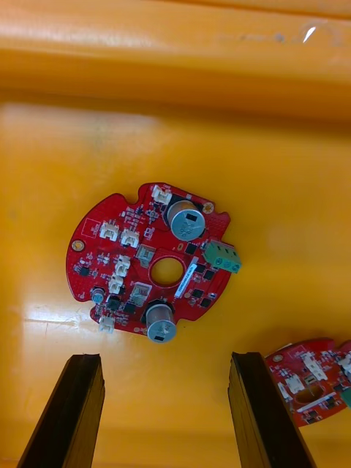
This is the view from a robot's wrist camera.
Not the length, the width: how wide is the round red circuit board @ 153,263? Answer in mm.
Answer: It measures about 92 mm.
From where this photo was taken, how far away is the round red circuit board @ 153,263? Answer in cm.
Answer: Around 15.7 cm.
